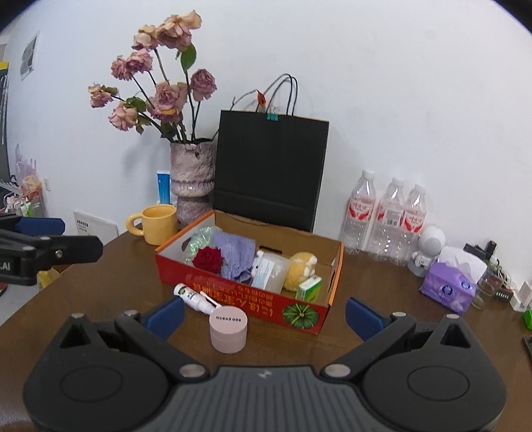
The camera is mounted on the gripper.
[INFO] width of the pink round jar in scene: 5.4 cm
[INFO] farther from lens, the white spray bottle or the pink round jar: the white spray bottle
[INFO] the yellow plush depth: 46.2 cm
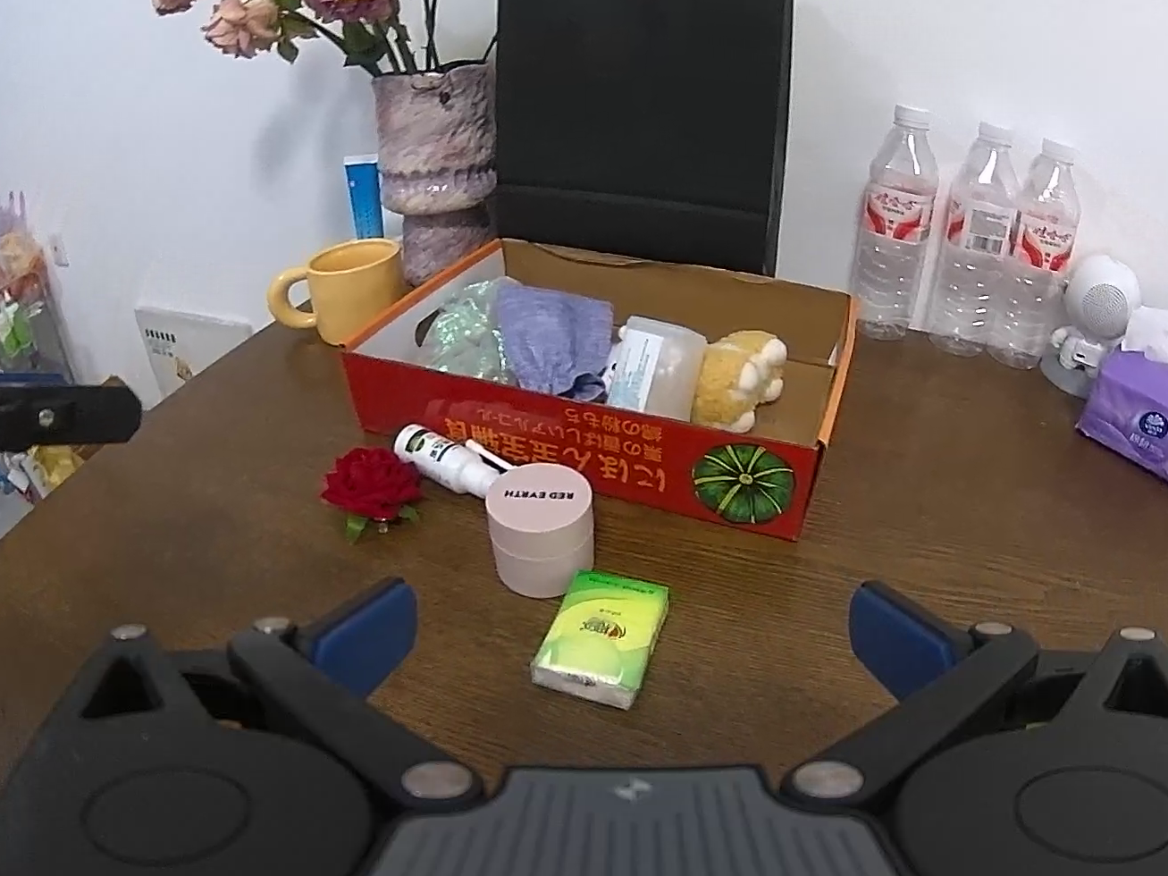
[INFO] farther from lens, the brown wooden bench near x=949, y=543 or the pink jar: the brown wooden bench
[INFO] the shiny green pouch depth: 50.2 cm
